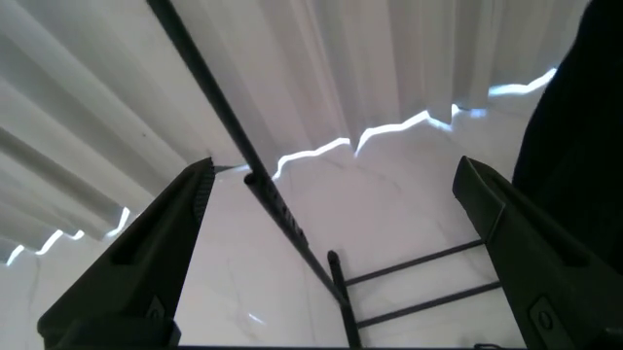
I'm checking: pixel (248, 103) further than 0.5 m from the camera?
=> Yes
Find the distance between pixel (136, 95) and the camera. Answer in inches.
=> Roughly 44.0 in from the viewpoint.
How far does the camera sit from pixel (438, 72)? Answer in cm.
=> Somewhere near 123.2 cm.
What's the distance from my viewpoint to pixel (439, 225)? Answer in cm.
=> 113.5 cm, roughly.
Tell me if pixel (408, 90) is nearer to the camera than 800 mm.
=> No
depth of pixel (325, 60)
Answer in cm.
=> Close to 110.8 cm.
